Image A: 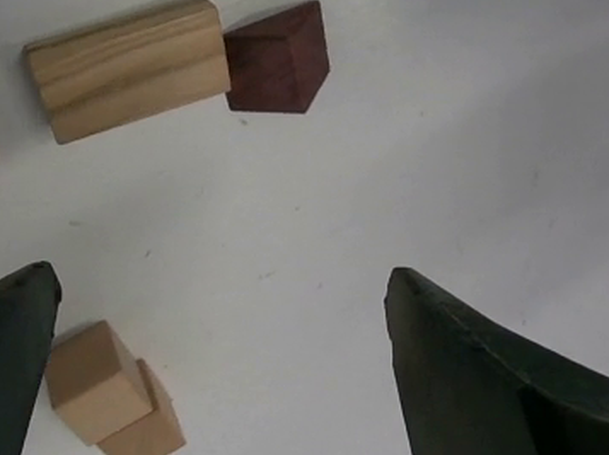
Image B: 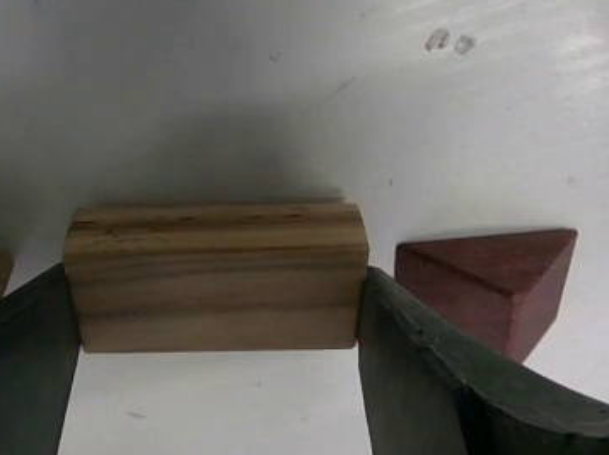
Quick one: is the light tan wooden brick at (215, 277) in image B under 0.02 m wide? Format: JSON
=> {"value": false}
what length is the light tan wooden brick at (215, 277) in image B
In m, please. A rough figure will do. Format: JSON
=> {"value_m": 0.06}
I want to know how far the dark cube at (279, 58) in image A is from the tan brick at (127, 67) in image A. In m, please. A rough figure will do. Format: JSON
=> {"value_m": 0.05}
